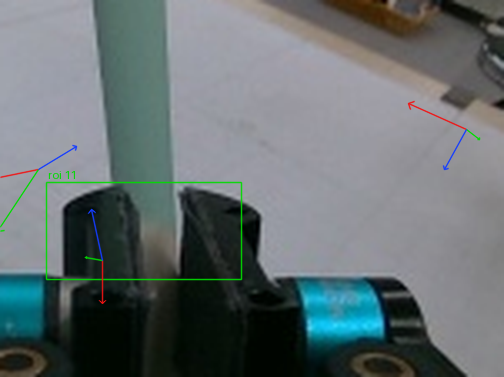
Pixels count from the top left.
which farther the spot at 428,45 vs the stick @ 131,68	The spot at 428,45.
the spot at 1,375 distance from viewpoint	6.4cm.
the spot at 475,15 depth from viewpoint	342.9cm.
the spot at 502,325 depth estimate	35.8cm.
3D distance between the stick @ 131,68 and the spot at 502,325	29.8cm.
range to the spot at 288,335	7.8cm.
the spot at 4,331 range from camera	7.7cm.
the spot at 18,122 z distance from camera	35.9cm.
